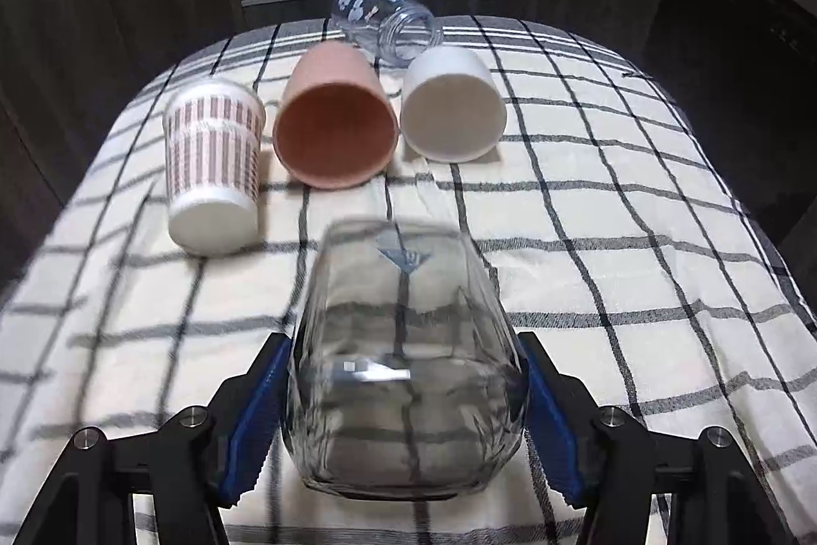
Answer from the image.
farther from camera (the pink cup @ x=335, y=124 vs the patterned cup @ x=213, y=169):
the pink cup
